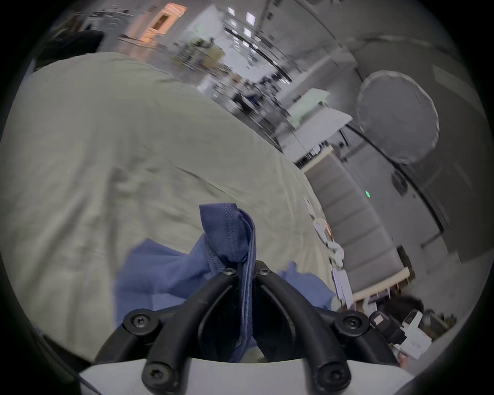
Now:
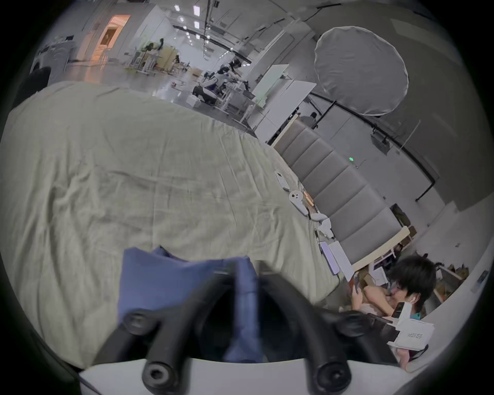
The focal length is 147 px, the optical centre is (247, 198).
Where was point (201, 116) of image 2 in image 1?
[247, 128]
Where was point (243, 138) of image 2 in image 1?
[281, 160]
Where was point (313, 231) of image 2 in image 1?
[328, 258]
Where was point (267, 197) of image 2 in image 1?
[298, 221]
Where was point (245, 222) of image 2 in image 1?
[284, 241]
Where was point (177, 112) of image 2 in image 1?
[229, 121]
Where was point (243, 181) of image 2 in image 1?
[282, 203]
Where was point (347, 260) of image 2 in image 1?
[349, 289]
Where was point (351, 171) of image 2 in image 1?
[369, 210]
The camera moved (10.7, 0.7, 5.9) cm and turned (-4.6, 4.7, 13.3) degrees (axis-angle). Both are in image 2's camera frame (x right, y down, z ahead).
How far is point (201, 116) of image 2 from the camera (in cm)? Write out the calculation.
In image 1: (247, 128)
Lens distortion: too large to triangulate
Depth ≈ 81.0 cm
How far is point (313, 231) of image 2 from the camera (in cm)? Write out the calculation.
In image 1: (328, 258)
Lens distortion: too large to triangulate
Depth ≈ 61.7 cm
